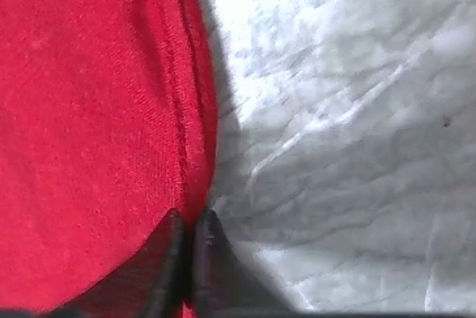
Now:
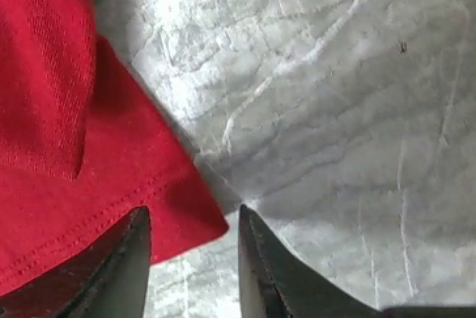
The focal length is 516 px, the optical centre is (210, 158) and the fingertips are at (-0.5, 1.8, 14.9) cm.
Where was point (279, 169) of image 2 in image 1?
[301, 225]
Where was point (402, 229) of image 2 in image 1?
[426, 302]
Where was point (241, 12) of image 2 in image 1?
[274, 65]
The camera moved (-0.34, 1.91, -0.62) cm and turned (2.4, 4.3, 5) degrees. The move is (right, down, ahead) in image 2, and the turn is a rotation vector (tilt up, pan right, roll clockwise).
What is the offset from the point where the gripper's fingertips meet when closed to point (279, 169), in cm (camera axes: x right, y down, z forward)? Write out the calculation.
In image 1: (301, 225)
Lens distortion: small
Without the rotation = (301, 225) rotated by (-2.4, -4.3, -5) degrees = (268, 240)
Disparity in y = 240 - 169 = 71 px
Pixels from centre = 240 - 158 = 82 px
Depth = (focal length × move down - pixels from centre × move ahead) / disparity = (516 × 1.91 - 82 × (-0.62)) / 71 = (985.56 - (-50.84)) / 71 = 1036.4 / 71 = 14.6 cm
Right of the camera = (x - centre x) × depth / focal length = (279 - 210) × 14.6 / 516 = 2.0 cm
Down from the camera = (y - centre y) × depth / focal length = (169 - 158) × 14.6 / 516 = 0.3 cm
From the fingertips = (right, down, depth) - fingertips = (2.0, 0.3, 14.6) - (-0.5, 1.8, 14.9) = (2.5, -1.5, -0.3) cm
Between the fingers? maybe
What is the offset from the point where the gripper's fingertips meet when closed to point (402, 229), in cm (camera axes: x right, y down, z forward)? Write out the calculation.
In image 1: (426, 302)
Lens distortion: small
Without the rotation = (426, 302) rotated by (-2.4, -4.3, -5) degrees = (396, 304)
Disparity in y = 304 - 229 = 75 px
Pixels from centre = 304 - 158 = 146 px
Depth = (focal length × move down - pixels from centre × move ahead) / disparity = (516 × 1.91 - 146 × (-0.62)) / 75 = (985.56 - (-90.52)) / 75 = 1076.08 / 75 = 14.3 cm
Right of the camera = (x - centre x) × depth / focal length = (402 - 210) × 14.3 / 516 = 5.3 cm
Down from the camera = (y - centre y) × depth / focal length = (229 - 158) × 14.3 / 516 = 2.0 cm
From the fingertips = (right, down, depth) - fingertips = (5.3, 2.0, 14.3) - (-0.5, 1.8, 14.9) = (5.8, 0.2, -0.6) cm
Between the fingers? no
